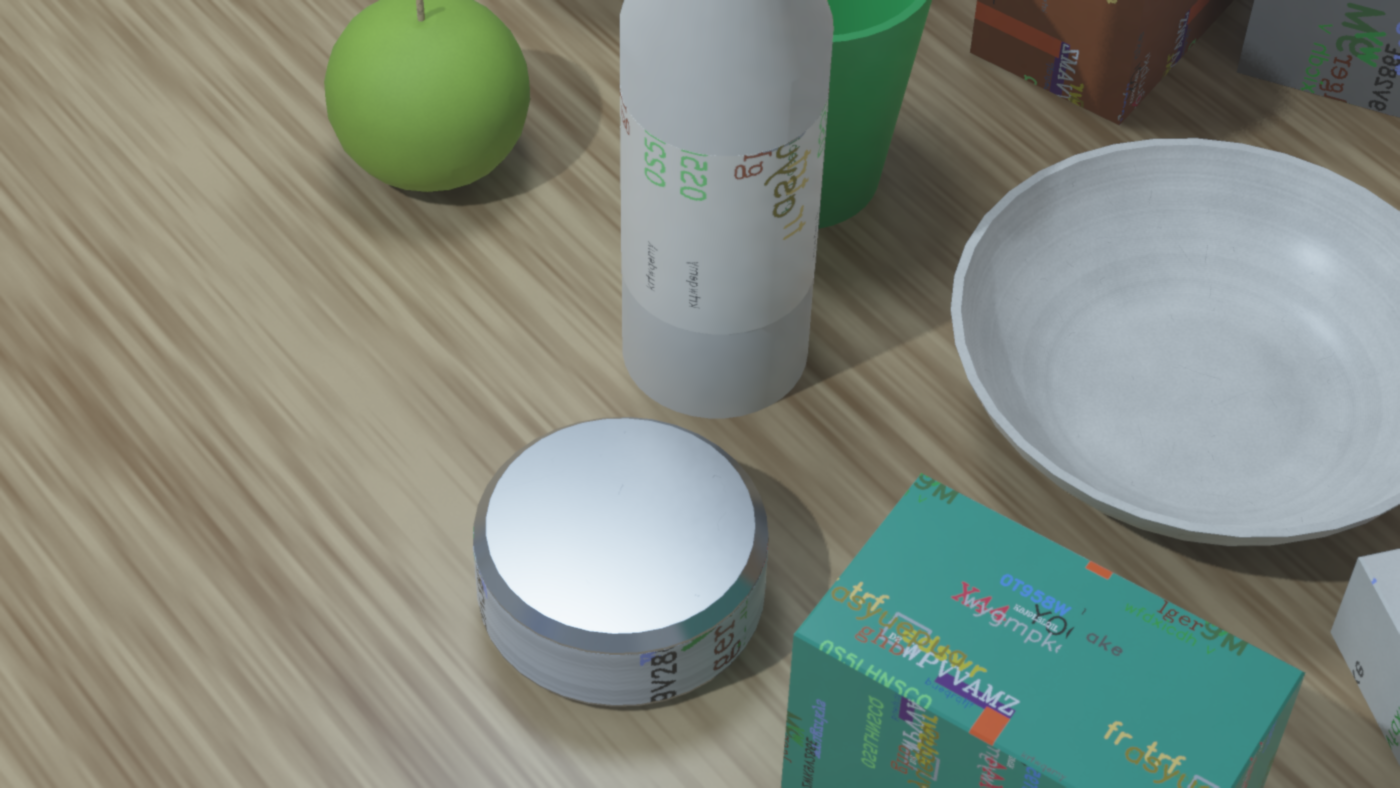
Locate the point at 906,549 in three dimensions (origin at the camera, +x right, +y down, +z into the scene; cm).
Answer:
(5.4, 4.1, 65.0)

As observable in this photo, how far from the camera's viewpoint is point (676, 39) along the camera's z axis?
669 mm

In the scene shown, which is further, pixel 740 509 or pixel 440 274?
pixel 440 274

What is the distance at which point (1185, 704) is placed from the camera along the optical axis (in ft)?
2.04

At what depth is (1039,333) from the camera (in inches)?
31.17

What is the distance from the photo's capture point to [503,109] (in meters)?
0.81

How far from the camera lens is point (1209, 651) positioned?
2.071 ft

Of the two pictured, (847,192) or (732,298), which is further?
(847,192)

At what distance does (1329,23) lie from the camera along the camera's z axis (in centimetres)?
85.5

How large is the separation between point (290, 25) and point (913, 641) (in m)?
0.39

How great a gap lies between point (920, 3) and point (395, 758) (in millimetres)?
280

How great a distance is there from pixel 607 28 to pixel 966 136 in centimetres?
13.8

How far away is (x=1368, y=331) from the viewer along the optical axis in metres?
0.79

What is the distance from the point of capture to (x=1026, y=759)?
2.000 ft

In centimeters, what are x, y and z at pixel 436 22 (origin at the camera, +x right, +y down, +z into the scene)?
(-8.6, -12.1, 80.2)

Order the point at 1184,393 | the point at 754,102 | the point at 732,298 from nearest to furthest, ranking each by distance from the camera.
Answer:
the point at 754,102 → the point at 732,298 → the point at 1184,393

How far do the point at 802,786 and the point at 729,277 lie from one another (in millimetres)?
151
